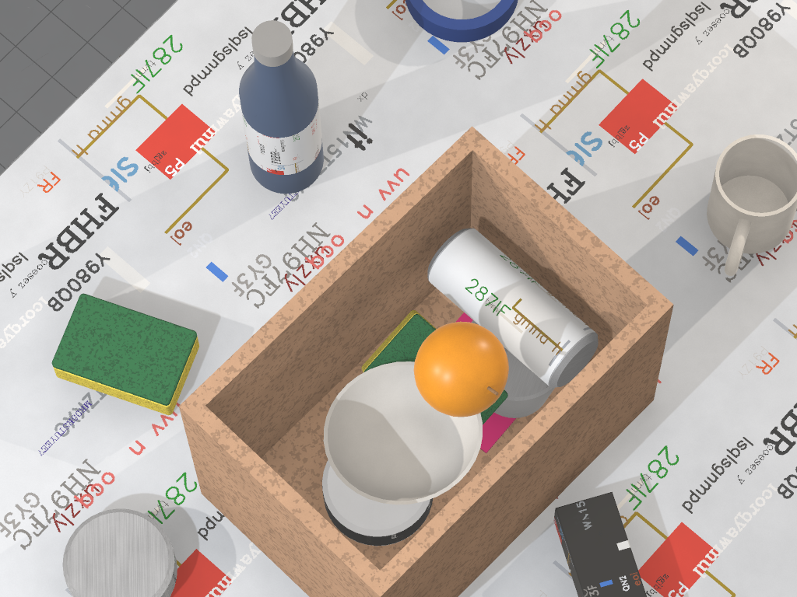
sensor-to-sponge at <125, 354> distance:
2.4 m
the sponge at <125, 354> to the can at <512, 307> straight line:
0.3 m
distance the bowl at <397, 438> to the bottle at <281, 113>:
0.3 m
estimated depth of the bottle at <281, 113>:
2.3 m
